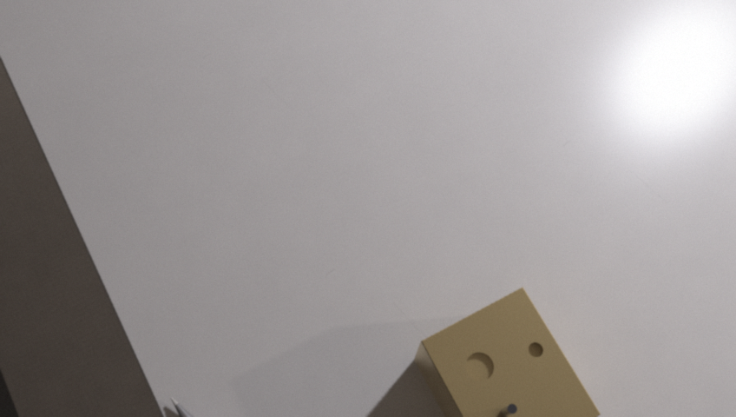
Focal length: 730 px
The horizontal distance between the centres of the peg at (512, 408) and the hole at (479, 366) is 0.029 meters.
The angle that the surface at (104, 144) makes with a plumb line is 90°.
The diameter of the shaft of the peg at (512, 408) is 0.005 meters.
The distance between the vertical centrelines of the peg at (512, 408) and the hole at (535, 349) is 0.041 meters.
